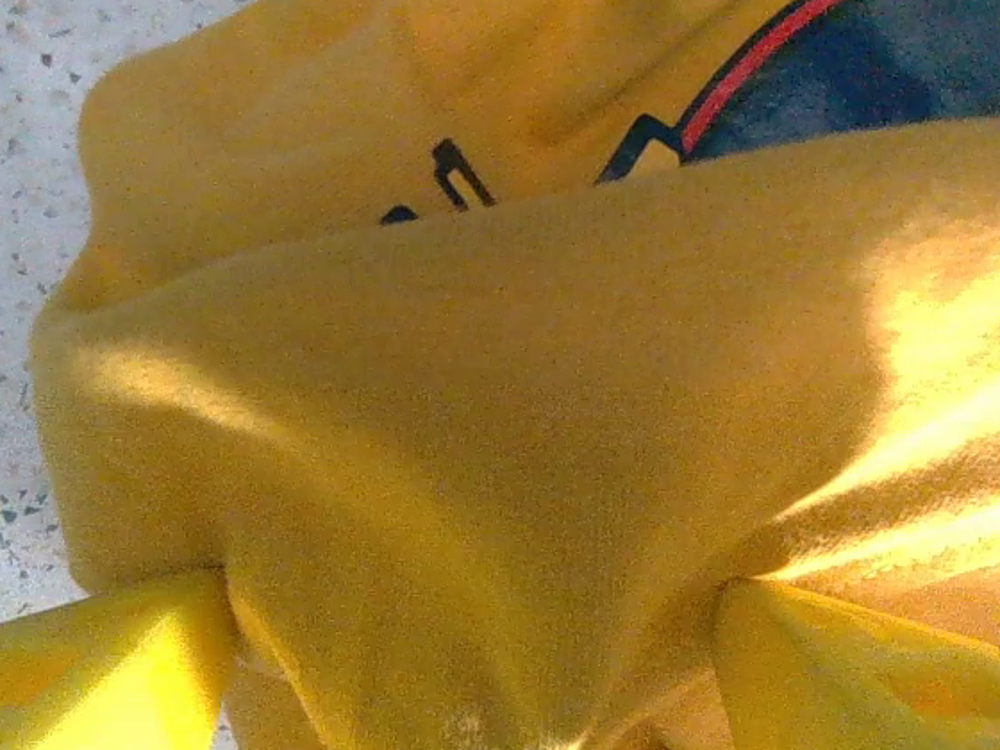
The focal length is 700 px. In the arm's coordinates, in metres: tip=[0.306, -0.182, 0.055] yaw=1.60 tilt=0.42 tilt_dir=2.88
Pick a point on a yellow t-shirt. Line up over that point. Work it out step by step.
Yellow t-shirt: pixel (475, 443)
Where the gripper would land: (471, 613)
Error right in the picture ≈ 0.001 m
Error up in the picture ≈ 0.023 m
Picture right, in the arm's axes = (cos(yaw), sin(yaw)) = (cos(1.60), sin(1.60)) = (-0.029, 1.000)
Picture up, in the arm's axes = (-sin(yaw), cos(yaw)) = (-1.000, -0.029)
Move = error right × picture right + error up × picture up = 0.001 × (-0.029, 1.000) + 0.023 × (-1.000, -0.029) = (-0.023, 0.000) m
New position = tip + move = (0.306, -0.182) + (-0.023, 0.000) = (0.283, -0.182) m
Length of the move = √((-0.023)² + 0.000²) = 0.023 m
Lined up already (within 0.02 m)? 0.023 ≥ 0.02, so no
